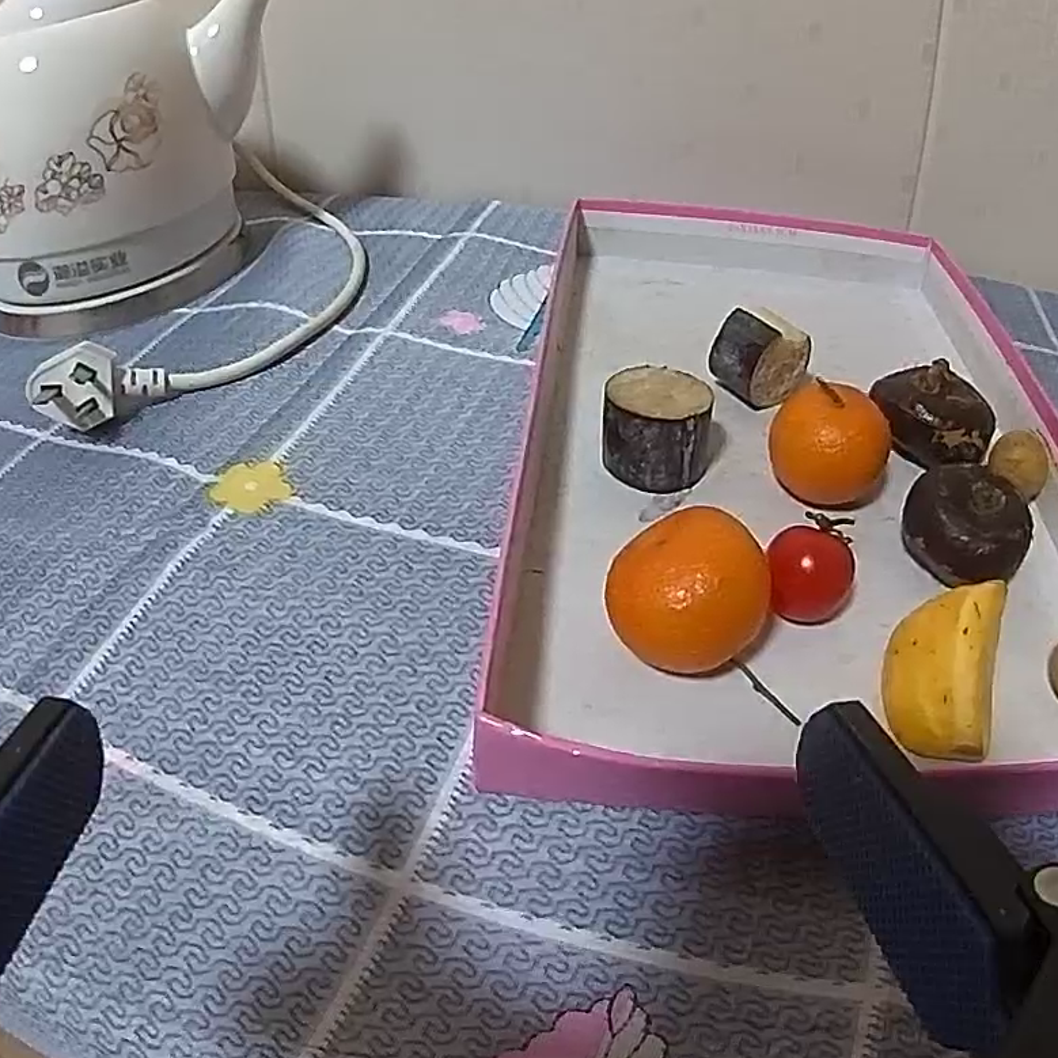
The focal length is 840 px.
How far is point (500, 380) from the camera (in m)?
0.324
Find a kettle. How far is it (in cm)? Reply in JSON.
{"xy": [88, 163], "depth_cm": 33.3}
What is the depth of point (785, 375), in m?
0.294
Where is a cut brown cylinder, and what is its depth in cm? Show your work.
Pixel: (655, 439)
Endpoints: (602, 425), (707, 432)
Span in the image = sqrt((707 - 602)**2 + (432 - 425)**2) = 105 px
Real span ~ 3.4 cm
Distance = focal length * real span / span in the image = 840 * 3.4 / 105 = 27.2 cm
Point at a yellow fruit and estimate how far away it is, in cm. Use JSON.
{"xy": [941, 653], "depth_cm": 17.3}
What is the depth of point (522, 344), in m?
0.345
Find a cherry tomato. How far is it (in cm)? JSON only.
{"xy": [812, 562], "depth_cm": 20.5}
